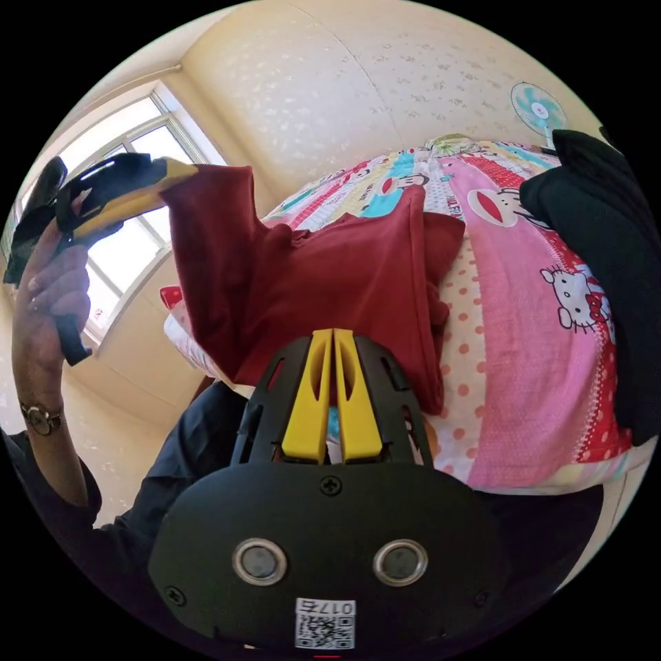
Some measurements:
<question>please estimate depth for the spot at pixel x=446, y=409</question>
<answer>about 112 millimeters</answer>
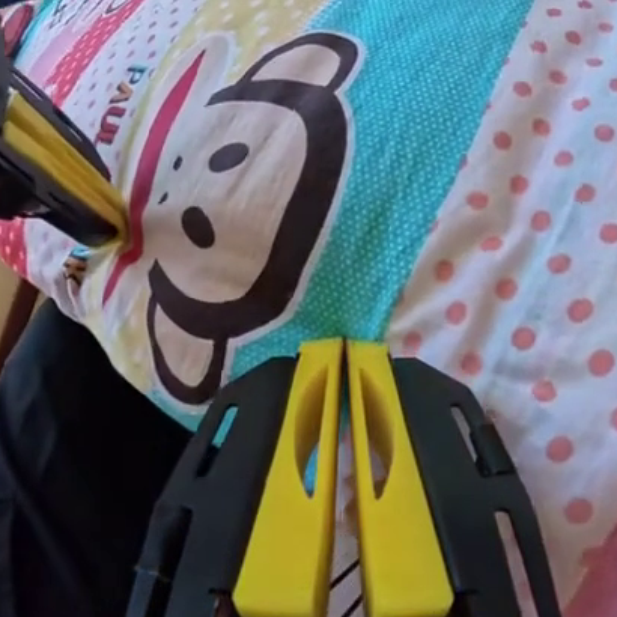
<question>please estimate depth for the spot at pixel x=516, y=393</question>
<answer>about 120 millimeters</answer>
